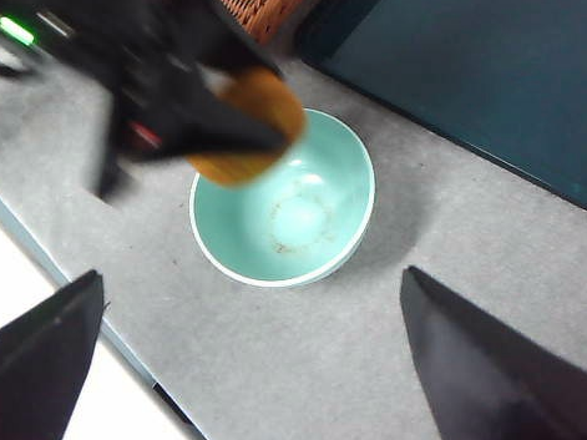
Query: Along the gripper's axis, how far is the bowl seen at (284,228) ahead of the jaws?
Result: 246 mm along the approach axis.
Query: Right or left: which way to slide the gripper toward the bowl seen at (284,228)?
Result: I'd say right.
